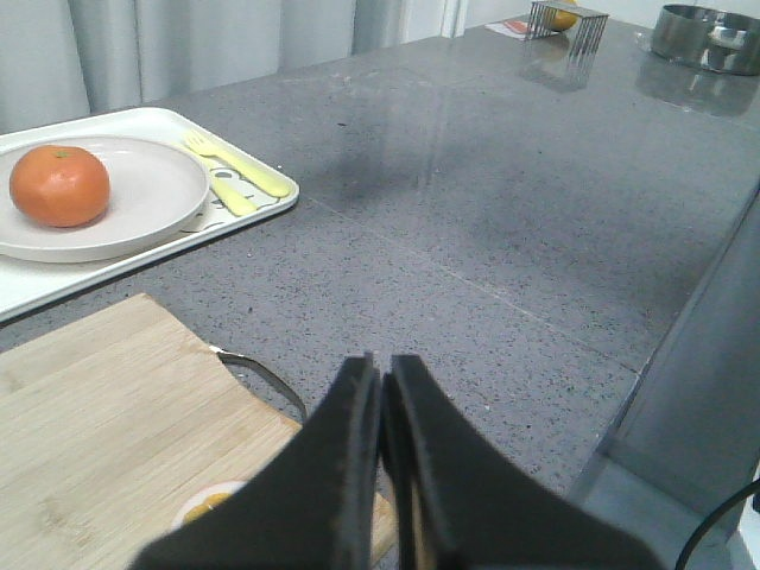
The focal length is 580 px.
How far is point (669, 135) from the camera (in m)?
0.844
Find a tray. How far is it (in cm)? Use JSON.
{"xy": [30, 284], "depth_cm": 42.4}
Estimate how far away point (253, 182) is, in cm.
57.9
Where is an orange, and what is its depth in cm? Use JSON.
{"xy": [59, 183], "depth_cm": 45.0}
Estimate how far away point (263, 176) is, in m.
0.585
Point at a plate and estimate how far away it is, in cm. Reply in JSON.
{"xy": [159, 183], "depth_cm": 56.5}
